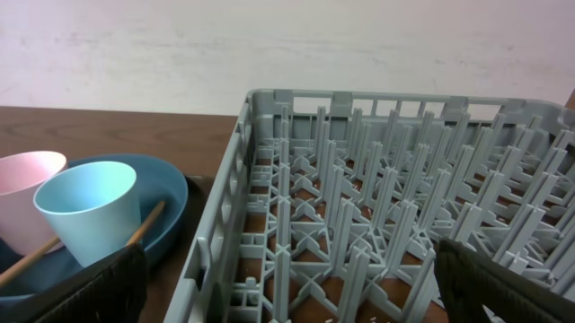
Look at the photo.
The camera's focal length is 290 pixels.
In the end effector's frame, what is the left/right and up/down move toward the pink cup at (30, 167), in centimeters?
Aligning the claw with the pink cup at (30, 167) in gripper coordinates takes 25.9 centimeters left and 5.7 centimeters down.

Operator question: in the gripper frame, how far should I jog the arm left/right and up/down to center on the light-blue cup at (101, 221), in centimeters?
It's 15.0 centimeters left and 7.1 centimeters down in the gripper's frame.

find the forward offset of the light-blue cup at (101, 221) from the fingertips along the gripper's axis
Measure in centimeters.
12.0 centimeters from the fingertips.

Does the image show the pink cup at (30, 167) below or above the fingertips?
In the image, the pink cup at (30, 167) is above the fingertips.

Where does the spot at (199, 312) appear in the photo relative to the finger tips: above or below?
The spot at (199, 312) appears below the finger tips in the photo.

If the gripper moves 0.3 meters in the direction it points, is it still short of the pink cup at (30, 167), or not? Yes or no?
no

